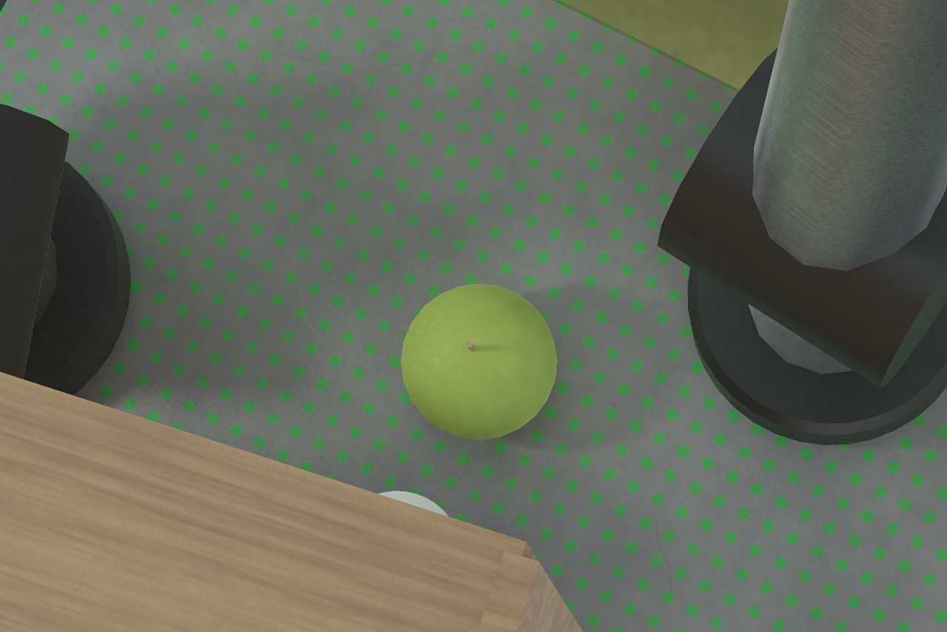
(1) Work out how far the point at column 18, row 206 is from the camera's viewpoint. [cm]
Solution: approx. 134 centimetres
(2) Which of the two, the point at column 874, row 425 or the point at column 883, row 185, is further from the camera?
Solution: the point at column 874, row 425
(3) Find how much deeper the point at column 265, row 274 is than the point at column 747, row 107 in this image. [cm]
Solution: approx. 23 centimetres
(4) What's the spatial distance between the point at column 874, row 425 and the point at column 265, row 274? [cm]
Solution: approx. 27 centimetres
